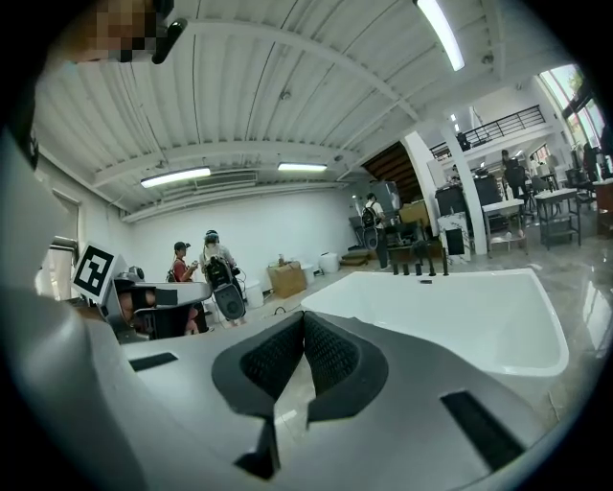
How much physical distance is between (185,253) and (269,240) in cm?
198.4

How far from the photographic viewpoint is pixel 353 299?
4.368ft

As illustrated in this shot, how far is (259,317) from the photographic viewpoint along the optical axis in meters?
2.196

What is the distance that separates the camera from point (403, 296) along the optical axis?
1004 millimetres

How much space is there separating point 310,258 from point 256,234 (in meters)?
1.646

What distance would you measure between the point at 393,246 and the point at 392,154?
242.7 centimetres

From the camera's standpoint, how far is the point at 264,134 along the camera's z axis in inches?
79.63

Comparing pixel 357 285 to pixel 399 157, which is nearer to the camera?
pixel 357 285

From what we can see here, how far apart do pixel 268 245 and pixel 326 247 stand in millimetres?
1758

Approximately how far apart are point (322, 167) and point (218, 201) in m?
2.586

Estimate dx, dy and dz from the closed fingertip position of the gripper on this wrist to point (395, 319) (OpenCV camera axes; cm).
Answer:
(77.0, 62.1, 95.1)

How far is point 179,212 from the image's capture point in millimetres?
2673

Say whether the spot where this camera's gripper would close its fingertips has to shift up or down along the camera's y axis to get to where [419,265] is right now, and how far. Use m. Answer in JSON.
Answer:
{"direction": "down", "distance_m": 0.118}

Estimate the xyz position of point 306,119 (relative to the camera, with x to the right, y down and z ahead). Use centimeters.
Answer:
(-0.5, -198.5, 192.1)

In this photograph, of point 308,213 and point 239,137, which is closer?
point 239,137

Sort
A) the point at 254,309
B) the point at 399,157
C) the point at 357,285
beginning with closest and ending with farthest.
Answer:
the point at 357,285, the point at 254,309, the point at 399,157

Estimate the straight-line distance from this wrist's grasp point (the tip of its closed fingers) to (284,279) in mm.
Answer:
2899

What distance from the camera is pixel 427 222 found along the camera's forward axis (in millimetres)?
2519

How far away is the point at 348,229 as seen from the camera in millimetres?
4951

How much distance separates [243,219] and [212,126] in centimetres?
220.7

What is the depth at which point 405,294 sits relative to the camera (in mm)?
991

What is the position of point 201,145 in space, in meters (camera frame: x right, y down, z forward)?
(-1.599, -1.470, 1.653)

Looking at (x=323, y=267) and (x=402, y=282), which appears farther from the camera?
(x=323, y=267)

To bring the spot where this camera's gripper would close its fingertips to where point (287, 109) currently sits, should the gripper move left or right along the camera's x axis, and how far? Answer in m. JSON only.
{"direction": "left", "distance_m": 0.272}

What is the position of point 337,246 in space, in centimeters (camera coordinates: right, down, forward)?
(98.3, 14.7, 462.2)

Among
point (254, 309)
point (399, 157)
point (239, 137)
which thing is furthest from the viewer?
point (399, 157)

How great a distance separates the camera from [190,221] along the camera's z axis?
278.5 cm
